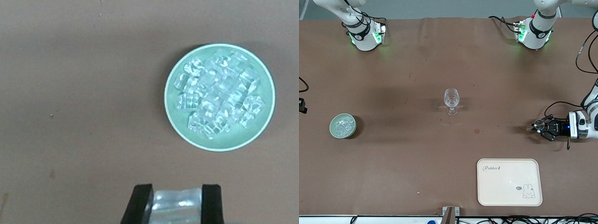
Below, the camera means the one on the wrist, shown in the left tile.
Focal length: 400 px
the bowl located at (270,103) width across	13.7 cm.
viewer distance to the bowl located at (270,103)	48.6 cm.
